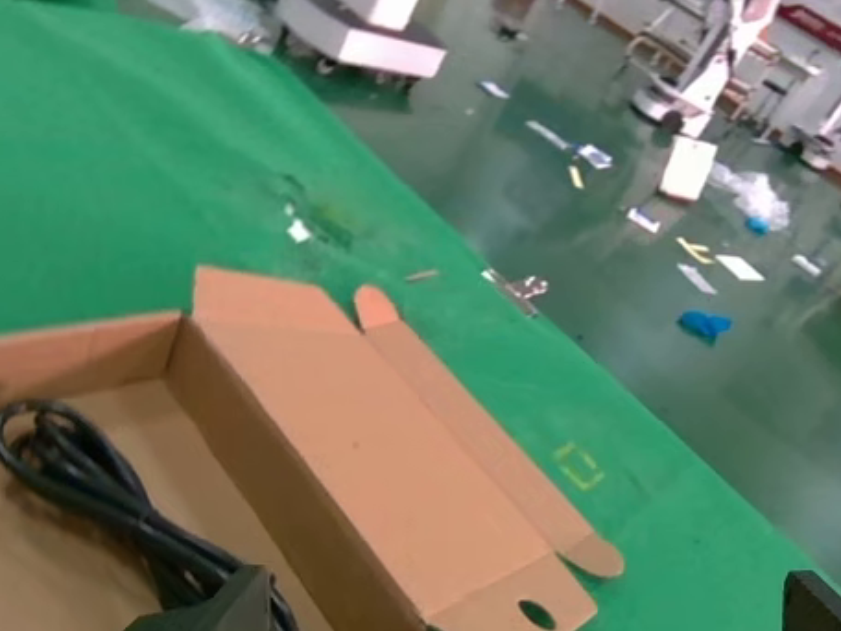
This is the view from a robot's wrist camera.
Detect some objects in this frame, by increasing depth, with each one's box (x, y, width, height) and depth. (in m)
- white paper: [716, 255, 49, 27]; 3.754 m
- clear plastic bag: [710, 164, 79, 68]; 4.991 m

